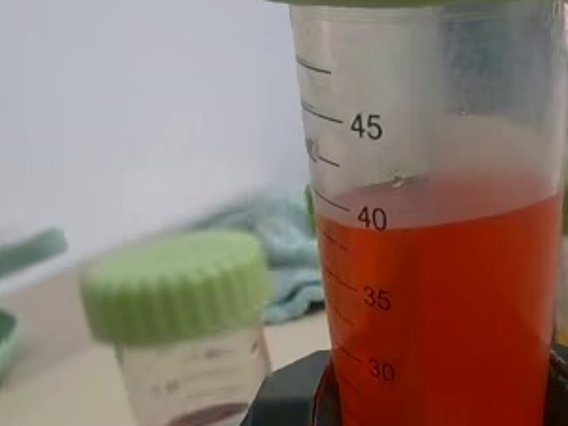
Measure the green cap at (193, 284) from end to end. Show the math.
Real size ≈ 3.4 cm
Edge pixels: (86, 310), (265, 268)
Size in the image = √((265 - 86)² + (310 - 268)²) = 184 px
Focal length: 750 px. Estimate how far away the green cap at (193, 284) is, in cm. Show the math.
Depth = focal length · real size / size in the image = 750 · 3.4 / 184 = 13.9 cm
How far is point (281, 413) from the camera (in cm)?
8.0
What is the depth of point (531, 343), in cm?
8.0
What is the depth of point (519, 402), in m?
0.08
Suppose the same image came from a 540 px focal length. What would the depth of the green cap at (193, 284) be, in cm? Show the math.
Depth = focal length · real size / size in the image = 540 · 3.4 / 184 = 10.0 cm
